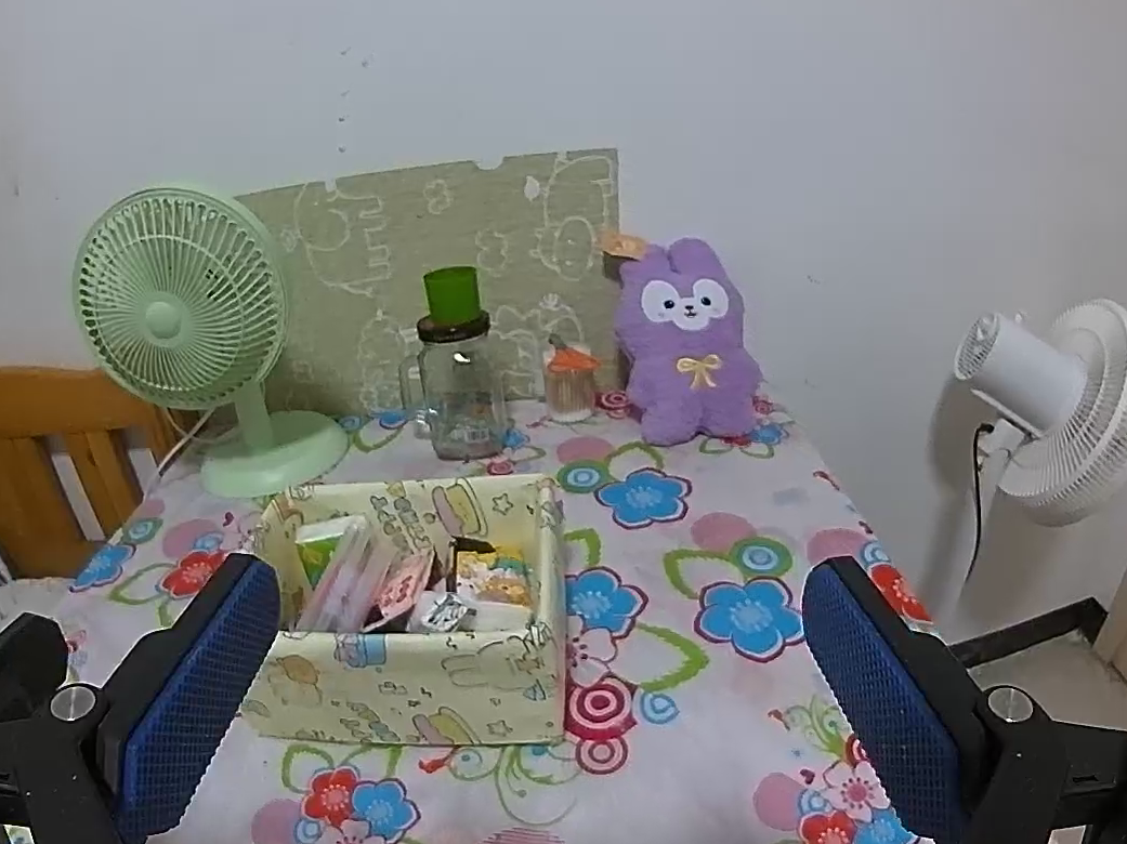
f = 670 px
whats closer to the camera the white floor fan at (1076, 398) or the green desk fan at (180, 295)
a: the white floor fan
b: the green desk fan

b

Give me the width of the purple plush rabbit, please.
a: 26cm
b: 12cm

b

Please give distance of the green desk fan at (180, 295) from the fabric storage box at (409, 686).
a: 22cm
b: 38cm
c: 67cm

b

